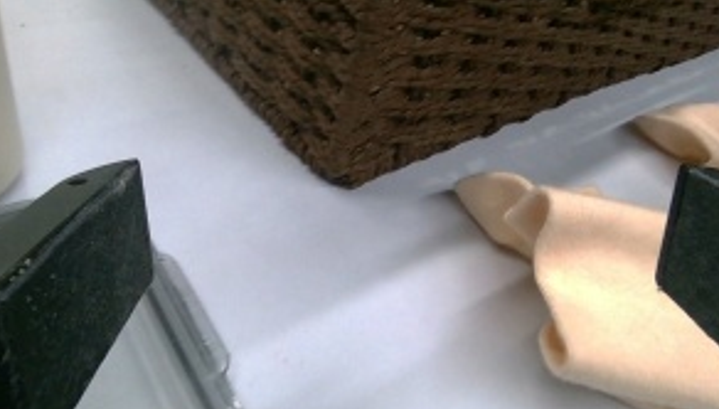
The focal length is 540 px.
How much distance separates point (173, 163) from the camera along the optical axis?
0.189m

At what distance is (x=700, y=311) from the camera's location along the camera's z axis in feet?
0.246

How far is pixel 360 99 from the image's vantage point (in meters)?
0.169

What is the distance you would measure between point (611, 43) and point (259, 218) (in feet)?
0.659

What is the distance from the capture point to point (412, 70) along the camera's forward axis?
177 millimetres

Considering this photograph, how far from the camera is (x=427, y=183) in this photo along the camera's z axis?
0.686 ft

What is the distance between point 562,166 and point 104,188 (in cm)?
20.4

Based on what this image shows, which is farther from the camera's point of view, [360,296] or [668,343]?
[360,296]

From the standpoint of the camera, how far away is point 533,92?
244 mm

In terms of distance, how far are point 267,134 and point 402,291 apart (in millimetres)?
85

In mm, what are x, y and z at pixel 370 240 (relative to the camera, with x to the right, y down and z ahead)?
(4, 12, 182)

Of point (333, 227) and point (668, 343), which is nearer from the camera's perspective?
point (668, 343)

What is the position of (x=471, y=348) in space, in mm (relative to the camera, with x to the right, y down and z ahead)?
(33, 42, 160)

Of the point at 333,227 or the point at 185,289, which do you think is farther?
the point at 333,227

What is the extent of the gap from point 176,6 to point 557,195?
0.638 feet

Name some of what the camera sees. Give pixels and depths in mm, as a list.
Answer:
- cloth [616,287]: 144 mm

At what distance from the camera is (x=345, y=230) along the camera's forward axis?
18.3 cm

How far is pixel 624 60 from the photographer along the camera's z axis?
28.7cm
